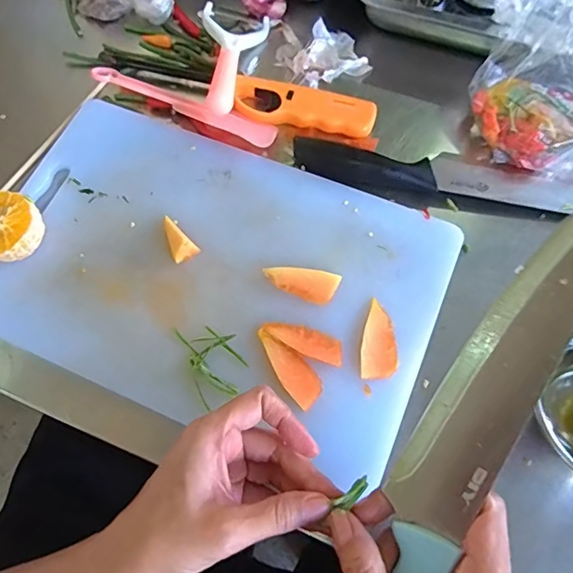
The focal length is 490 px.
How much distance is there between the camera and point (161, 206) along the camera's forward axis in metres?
0.406

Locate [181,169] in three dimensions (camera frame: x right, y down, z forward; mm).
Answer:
(-91, -100, 417)

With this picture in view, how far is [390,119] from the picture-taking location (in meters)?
0.463

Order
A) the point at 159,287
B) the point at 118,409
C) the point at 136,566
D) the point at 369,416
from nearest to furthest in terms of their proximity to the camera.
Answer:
1. the point at 136,566
2. the point at 369,416
3. the point at 159,287
4. the point at 118,409

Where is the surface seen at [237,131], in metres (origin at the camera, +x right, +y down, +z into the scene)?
(-0.043, -0.131, 0.417)

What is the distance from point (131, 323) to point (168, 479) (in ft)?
0.467

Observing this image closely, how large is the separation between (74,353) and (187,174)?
0.573ft

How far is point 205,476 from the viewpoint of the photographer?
0.252m

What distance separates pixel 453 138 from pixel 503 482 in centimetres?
29.6

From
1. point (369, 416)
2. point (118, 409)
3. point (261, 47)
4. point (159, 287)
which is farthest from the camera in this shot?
point (118, 409)

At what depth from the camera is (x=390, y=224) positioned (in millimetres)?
403

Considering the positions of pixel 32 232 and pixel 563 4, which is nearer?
pixel 32 232

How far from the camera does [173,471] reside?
25.3 centimetres

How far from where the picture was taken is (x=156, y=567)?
9.13 inches

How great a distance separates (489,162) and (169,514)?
0.376 metres

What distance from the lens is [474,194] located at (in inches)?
16.57

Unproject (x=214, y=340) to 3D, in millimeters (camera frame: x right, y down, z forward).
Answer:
(-53, 40, 355)

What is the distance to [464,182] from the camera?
42.2 centimetres

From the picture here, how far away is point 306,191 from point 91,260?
185mm

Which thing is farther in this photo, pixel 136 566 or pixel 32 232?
pixel 32 232

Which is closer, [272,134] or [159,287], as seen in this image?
[159,287]

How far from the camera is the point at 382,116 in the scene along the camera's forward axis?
0.462m

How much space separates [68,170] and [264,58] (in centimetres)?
21.6
